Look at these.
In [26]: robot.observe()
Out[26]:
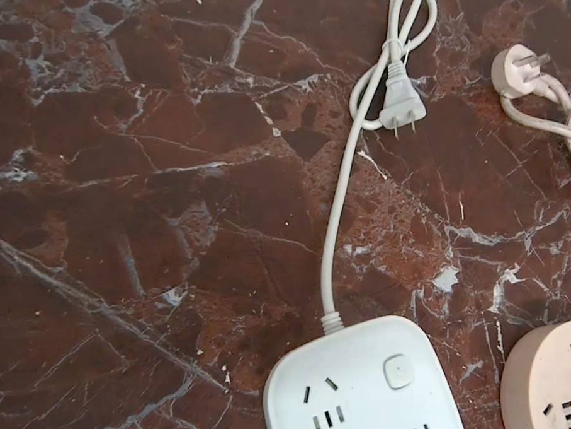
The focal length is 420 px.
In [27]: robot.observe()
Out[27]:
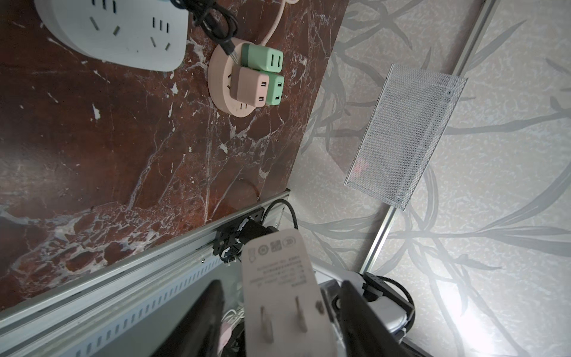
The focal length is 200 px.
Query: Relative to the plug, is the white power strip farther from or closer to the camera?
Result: closer
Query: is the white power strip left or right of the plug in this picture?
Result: left
